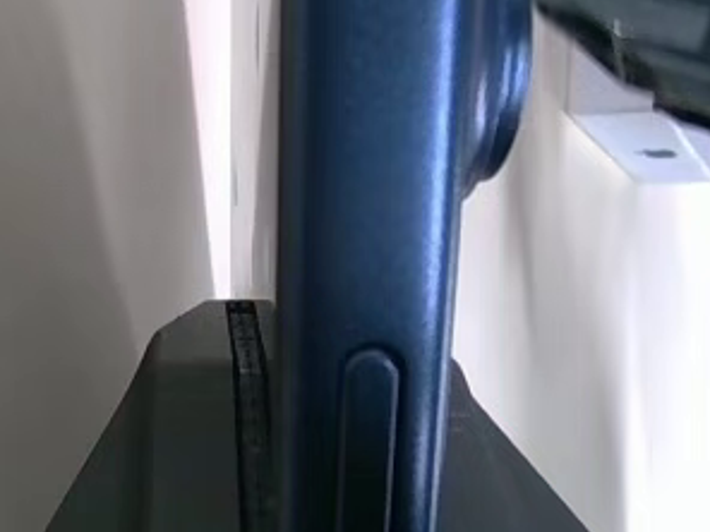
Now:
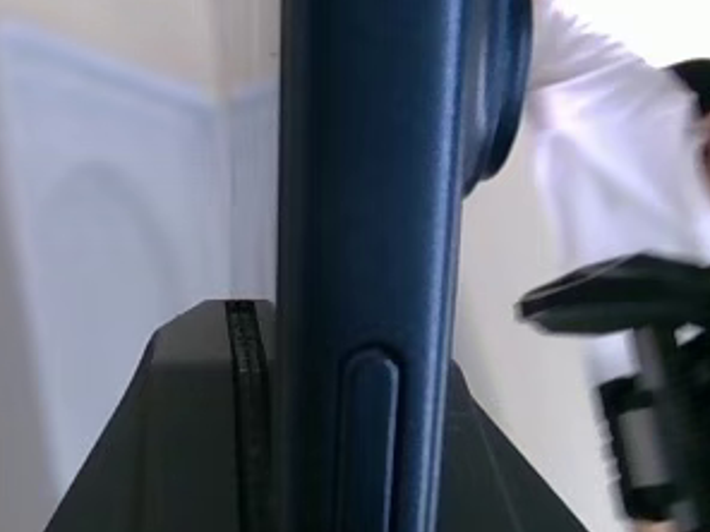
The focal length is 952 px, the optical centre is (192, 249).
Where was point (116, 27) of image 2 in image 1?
out of view
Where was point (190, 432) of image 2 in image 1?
on the gripper
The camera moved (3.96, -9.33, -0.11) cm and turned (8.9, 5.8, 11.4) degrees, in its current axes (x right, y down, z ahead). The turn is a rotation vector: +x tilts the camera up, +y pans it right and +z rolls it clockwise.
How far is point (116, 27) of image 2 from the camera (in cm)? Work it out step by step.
Match in image 1: out of view, so can't triangulate
Estimated depth ~ 25.2 cm
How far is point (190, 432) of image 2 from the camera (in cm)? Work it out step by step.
Match in image 1: it moves with the camera, so can't triangulate
Estimated depth ~ 7.0 cm
